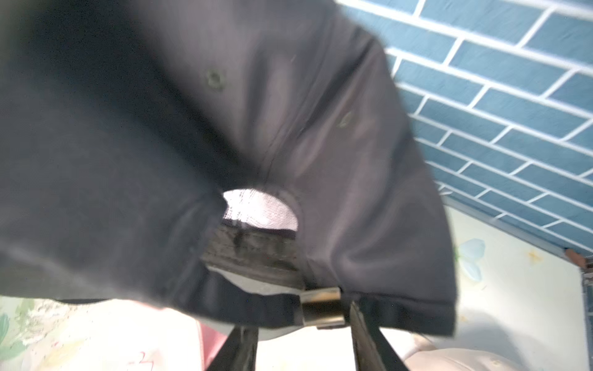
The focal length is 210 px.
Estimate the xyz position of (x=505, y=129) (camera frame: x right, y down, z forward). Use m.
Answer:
(0.318, -0.091, 0.321)

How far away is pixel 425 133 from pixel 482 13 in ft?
0.570

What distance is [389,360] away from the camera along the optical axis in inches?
2.47

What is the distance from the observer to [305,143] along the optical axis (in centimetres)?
9.5

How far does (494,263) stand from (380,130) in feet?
1.593

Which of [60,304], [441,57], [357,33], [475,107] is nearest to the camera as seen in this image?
[357,33]

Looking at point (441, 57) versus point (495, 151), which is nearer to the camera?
point (441, 57)

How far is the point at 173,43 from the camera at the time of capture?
58 millimetres

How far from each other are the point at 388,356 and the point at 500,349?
448 millimetres

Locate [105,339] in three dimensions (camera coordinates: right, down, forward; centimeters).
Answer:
(-30.2, 21.2, 32.2)

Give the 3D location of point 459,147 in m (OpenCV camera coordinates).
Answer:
(0.290, -0.076, 0.377)

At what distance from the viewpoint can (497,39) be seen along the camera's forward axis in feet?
0.841

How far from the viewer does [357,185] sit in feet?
0.296

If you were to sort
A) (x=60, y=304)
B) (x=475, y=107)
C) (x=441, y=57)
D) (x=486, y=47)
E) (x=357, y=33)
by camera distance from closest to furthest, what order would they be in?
(x=357, y=33), (x=486, y=47), (x=441, y=57), (x=475, y=107), (x=60, y=304)

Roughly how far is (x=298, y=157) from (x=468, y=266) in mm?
462

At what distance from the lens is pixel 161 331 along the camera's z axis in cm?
32.2

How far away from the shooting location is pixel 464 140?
363 millimetres

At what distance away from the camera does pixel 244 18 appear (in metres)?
0.066

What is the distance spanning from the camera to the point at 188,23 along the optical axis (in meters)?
0.064

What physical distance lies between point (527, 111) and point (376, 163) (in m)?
0.364

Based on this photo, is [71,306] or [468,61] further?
[71,306]

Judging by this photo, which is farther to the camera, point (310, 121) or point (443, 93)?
point (443, 93)

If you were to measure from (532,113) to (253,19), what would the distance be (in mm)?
410
